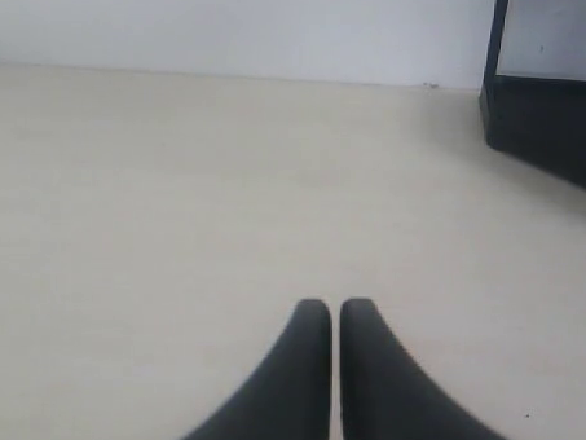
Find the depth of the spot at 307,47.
around 68.0 cm
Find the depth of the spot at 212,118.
around 62.4 cm
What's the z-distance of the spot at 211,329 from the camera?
around 38.6 cm
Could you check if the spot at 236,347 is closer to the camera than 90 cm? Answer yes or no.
yes
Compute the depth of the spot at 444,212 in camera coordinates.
around 47.9 cm
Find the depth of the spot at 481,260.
around 42.8 cm
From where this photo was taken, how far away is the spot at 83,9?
around 70.3 cm
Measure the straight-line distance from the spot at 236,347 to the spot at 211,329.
around 2.3 cm
